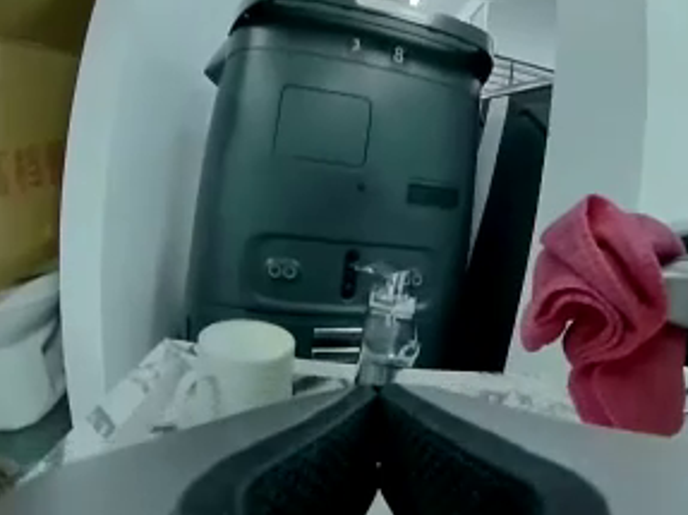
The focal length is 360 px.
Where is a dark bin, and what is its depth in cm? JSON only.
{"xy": [341, 176], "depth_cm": 61.0}
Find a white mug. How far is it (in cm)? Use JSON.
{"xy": [243, 370], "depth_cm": 25.5}
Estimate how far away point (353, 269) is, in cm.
63.0
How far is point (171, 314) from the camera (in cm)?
83.0
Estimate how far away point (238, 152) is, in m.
0.584
